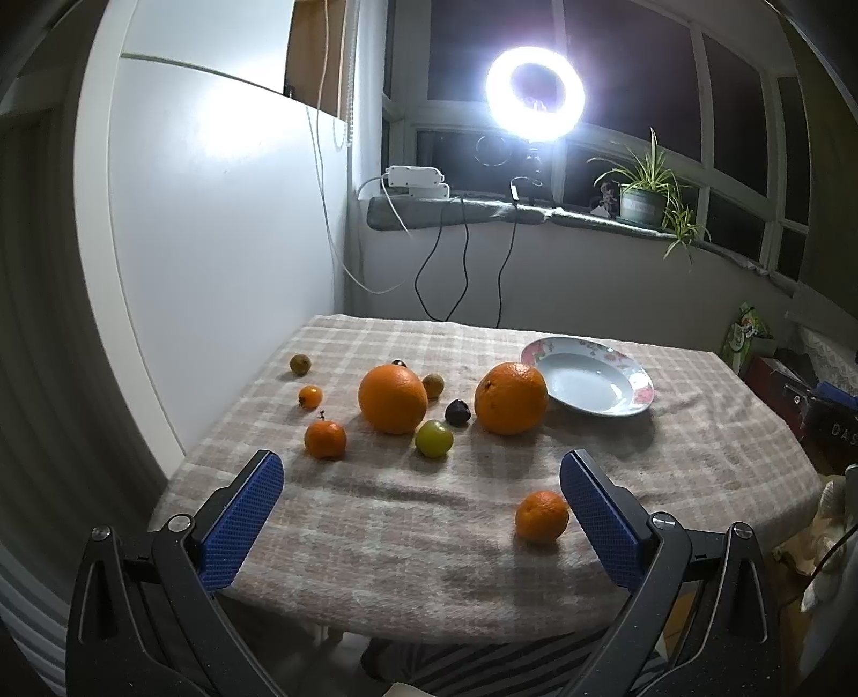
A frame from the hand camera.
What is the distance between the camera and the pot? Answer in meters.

The pot sits 0.678m from the camera.

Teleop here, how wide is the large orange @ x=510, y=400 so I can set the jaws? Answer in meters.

The width of the large orange @ x=510, y=400 is 0.070m.

